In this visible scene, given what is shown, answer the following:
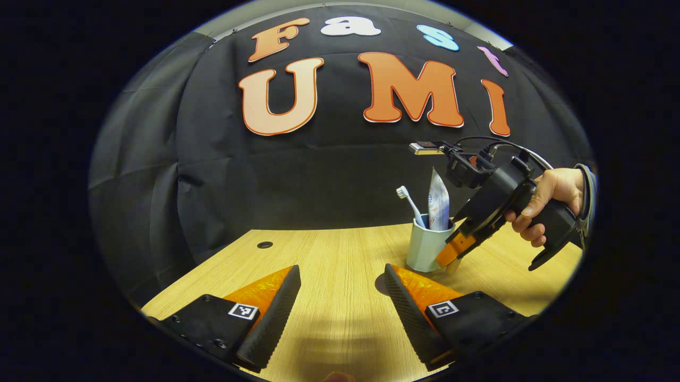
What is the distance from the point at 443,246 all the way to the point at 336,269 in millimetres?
264

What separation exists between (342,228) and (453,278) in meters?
0.448

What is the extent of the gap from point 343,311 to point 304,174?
18.61 inches

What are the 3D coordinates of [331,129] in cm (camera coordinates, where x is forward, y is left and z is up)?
(50.4, 2.8, 23.5)

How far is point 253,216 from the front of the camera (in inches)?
24.97

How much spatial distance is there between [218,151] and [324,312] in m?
0.678

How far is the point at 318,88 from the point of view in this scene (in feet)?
1.468

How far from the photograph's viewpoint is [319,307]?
0.855 feet

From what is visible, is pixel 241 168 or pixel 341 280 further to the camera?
pixel 241 168

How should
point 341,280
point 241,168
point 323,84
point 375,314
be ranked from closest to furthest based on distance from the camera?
1. point 375,314
2. point 341,280
3. point 323,84
4. point 241,168

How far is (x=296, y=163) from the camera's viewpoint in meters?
0.550

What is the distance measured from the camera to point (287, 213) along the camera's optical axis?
2.048ft

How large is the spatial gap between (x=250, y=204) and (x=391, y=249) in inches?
21.69

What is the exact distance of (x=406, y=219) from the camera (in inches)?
24.71

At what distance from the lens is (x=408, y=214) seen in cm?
61.9

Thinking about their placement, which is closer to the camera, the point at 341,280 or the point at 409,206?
the point at 341,280

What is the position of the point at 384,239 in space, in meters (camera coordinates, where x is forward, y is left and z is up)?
(0.537, -0.150, -0.170)

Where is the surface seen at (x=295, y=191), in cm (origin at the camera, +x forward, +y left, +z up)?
(58.9, 15.8, 1.4)

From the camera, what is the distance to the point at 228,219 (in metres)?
0.630

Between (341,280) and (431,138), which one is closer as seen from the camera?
(341,280)

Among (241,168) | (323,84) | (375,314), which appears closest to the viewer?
(375,314)

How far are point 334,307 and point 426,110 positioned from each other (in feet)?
2.242

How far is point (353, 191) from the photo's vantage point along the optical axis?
58.5cm
